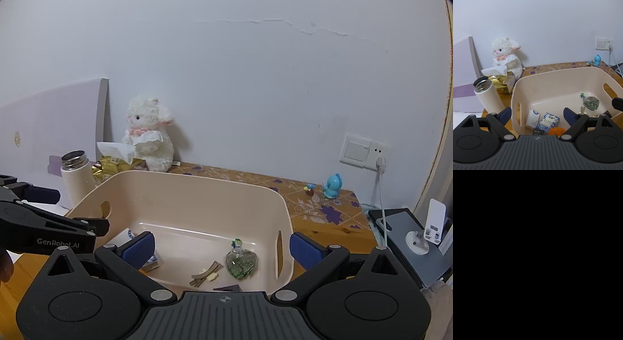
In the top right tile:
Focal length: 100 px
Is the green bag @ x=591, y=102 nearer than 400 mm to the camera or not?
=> Yes.
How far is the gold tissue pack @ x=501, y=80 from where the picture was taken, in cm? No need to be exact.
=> Along the camera's viewing axis, the gold tissue pack @ x=501, y=80 is 41 cm out.
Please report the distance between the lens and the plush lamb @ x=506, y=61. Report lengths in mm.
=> The estimated depth of the plush lamb @ x=506, y=61 from the camera is 436 mm.
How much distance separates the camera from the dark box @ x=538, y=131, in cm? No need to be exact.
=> The range from the camera to the dark box @ x=538, y=131 is 23 cm.
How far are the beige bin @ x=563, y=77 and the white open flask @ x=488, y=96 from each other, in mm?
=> Measured in 3D, the distance from the beige bin @ x=563, y=77 to the white open flask @ x=488, y=96 is 245 mm.
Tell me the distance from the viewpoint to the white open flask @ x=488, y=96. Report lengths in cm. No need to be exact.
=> The white open flask @ x=488, y=96 sits 25 cm from the camera.
